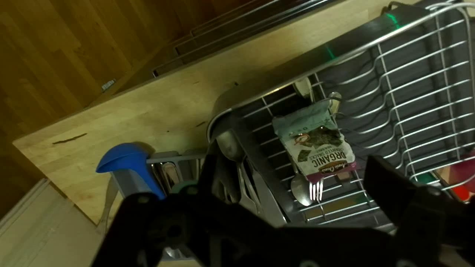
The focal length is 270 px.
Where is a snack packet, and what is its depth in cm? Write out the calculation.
Position in the image: (307, 132)
Opposite edges: (290, 154), (339, 132)
Size in the image = sqrt((339 - 290)^2 + (154 - 132)^2) = 54 px
True size ≈ 8.2 cm
Distance from the camera = focal length * true size / size in the image = 270 * 8.2 / 54 = 41.0 cm
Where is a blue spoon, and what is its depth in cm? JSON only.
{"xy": [126, 157], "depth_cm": 47.6}
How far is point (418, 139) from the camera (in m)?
0.455
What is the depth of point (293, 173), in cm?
49.6
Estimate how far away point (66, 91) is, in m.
1.504
